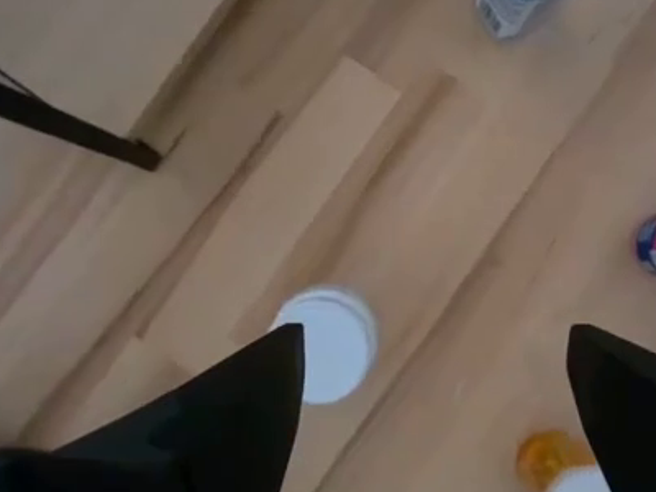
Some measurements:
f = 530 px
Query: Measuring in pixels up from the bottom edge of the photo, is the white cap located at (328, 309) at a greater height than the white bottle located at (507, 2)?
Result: no
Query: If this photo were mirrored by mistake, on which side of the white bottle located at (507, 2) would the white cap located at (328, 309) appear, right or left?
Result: right
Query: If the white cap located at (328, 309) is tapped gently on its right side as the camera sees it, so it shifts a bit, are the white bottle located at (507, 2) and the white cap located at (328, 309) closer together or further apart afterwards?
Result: further apart
